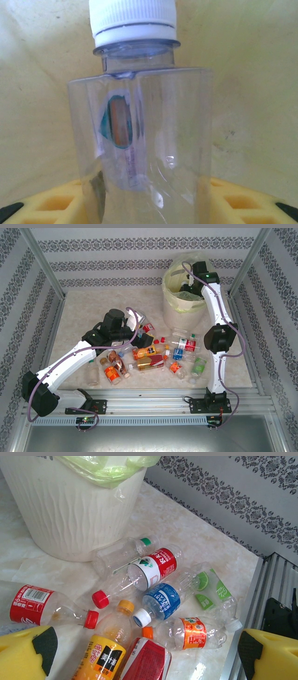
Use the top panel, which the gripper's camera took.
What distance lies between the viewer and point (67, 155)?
0.315 metres

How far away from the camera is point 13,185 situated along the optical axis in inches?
13.23

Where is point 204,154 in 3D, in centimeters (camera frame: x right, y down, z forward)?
(8.0, 5.9, 26.6)

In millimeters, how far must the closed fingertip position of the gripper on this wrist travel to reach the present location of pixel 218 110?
203

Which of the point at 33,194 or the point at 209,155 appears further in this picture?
the point at 33,194

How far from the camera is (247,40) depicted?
0.856ft

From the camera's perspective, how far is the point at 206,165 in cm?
26.6

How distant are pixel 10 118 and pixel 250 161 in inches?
16.42

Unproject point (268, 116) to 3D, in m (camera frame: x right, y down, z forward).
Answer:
(0.169, 0.004, 0.255)

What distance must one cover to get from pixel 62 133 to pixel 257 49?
1.104ft

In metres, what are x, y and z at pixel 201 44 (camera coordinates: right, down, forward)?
(0.078, -0.102, 0.271)

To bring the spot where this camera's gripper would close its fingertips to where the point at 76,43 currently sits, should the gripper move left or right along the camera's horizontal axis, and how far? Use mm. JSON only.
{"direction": "left", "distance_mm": 127}

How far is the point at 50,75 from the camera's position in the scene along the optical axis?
0.326 metres

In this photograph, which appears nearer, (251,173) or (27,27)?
(251,173)

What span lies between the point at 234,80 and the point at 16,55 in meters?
0.386

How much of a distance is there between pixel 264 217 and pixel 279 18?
29.4cm

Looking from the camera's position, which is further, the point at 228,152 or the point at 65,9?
the point at 65,9

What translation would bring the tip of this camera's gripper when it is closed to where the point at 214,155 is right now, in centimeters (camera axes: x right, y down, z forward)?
(9.6, 2.6, 17.4)

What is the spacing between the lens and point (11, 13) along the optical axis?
344mm

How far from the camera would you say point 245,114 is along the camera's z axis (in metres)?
0.260

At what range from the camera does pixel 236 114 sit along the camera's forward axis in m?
0.261

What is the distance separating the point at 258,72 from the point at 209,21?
102 millimetres

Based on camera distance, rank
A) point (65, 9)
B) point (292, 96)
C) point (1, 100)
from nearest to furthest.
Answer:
1. point (292, 96)
2. point (65, 9)
3. point (1, 100)

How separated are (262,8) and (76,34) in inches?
11.50

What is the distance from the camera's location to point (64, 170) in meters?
0.316

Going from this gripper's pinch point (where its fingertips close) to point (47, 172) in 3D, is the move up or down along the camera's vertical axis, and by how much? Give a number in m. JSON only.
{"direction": "down", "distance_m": 0.068}

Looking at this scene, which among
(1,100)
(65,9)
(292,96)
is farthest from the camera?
(1,100)
